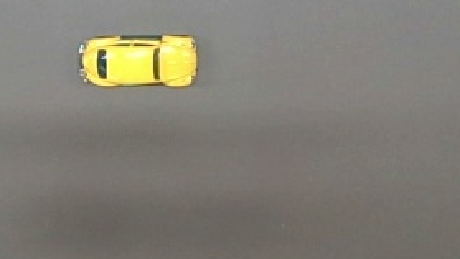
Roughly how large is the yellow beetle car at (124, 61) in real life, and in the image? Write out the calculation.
Real size: about 10.7 cm
Endpoints: (79, 61), (197, 61)
Size in pixels = 197 - 79 = 118 px
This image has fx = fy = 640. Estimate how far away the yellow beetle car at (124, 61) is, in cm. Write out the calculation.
Distance = focal length * real size / size in pixels = 640 * 10.7 / 118 = 58.0 cm
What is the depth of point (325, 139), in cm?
62.9
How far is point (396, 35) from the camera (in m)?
0.608
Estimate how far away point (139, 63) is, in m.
0.574
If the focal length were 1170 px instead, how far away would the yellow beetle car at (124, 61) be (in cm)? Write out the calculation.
Distance = focal length * real size / size in pixels = 1170 * 10.7 / 118 = 106.1 cm
